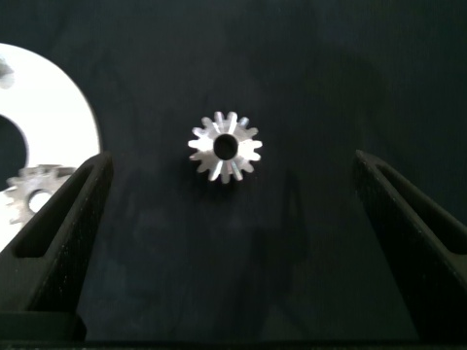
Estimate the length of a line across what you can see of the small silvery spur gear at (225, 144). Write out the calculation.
Physical size: about 3.7 cm
Edges: (225, 120), (225, 183)
Size in the image = 183 - 120 = 63 px
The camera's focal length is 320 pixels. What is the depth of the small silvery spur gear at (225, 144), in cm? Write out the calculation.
Depth = focal length * physical size / size in the image = 320 * 3.7 / 63 = 18.8 cm
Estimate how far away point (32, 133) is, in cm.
19.8
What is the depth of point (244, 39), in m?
0.207
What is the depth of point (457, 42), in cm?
21.0
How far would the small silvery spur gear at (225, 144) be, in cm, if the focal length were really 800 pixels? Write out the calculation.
Depth = focal length * physical size / size in the image = 800 * 3.7 / 63 = 47.0 cm
